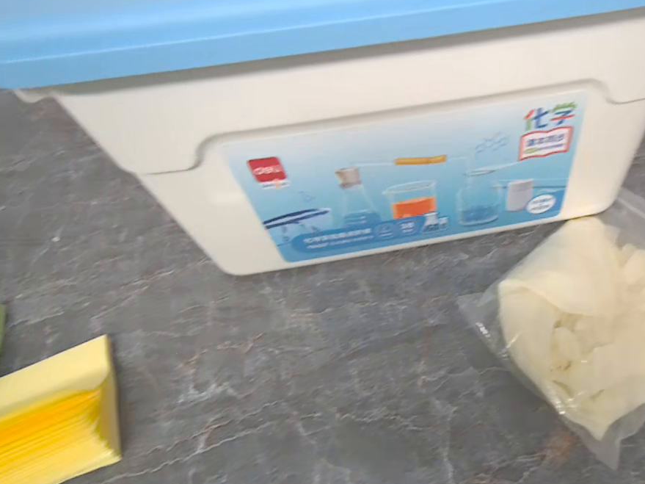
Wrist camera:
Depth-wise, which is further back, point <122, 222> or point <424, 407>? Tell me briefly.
Point <122, 222> is further.
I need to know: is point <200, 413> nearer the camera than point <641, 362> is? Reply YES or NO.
NO
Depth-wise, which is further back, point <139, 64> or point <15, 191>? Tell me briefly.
Looks like point <15, 191>.
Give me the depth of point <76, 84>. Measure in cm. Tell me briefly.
The camera is 23.0 cm from point <76, 84>.
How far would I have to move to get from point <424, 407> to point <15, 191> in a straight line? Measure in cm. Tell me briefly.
About 37.4 cm.
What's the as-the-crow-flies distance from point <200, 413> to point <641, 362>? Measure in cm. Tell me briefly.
It comes to 25.4 cm.
